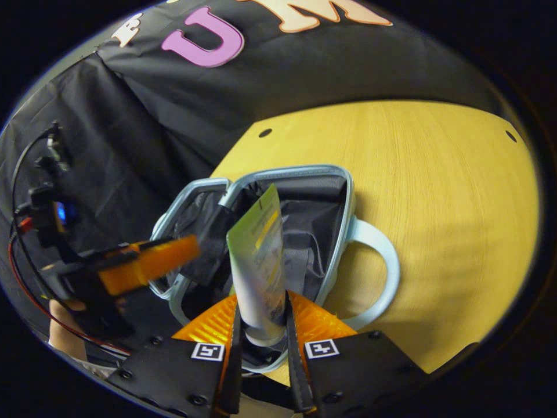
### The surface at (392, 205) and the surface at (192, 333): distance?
30.4 centimeters

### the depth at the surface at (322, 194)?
28.5 centimeters

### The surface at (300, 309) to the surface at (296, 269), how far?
14.6 centimeters

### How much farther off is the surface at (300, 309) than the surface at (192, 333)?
3.5 centimeters

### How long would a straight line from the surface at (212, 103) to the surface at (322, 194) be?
68.1 centimeters

